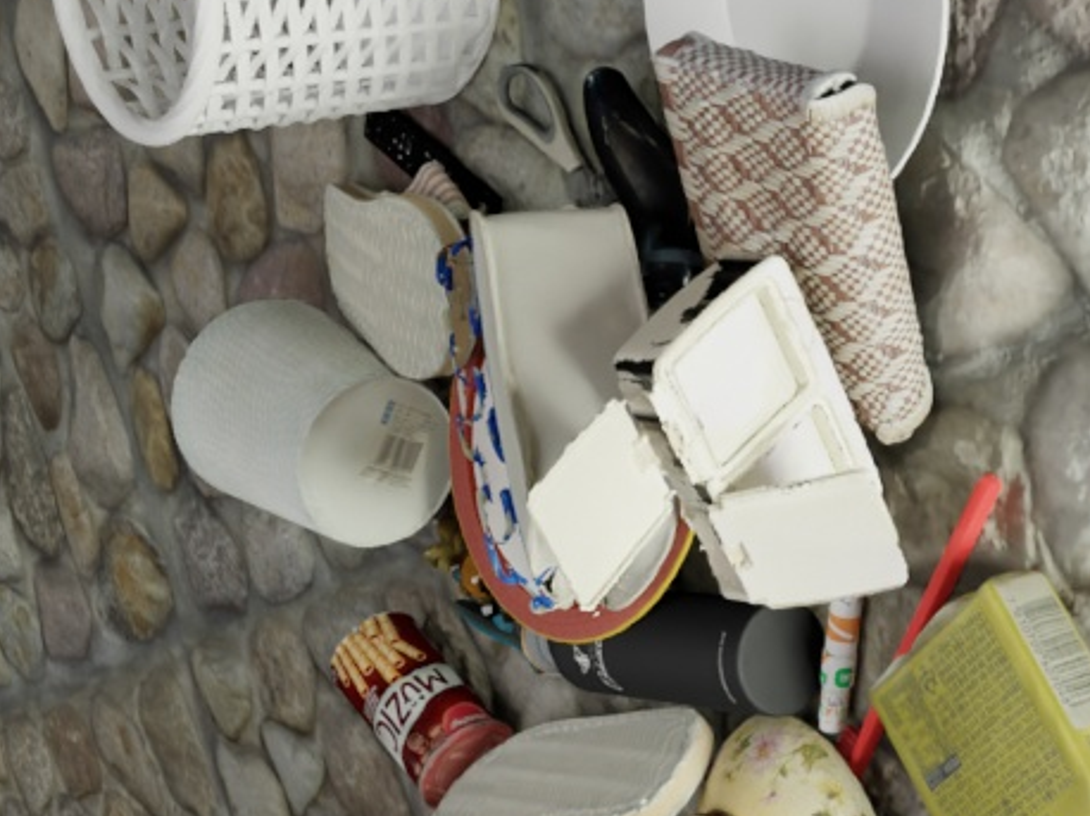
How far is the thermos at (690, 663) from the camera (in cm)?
120.2
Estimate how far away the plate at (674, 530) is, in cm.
119.7
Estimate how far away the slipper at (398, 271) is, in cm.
128.5
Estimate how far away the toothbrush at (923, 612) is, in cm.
106.9
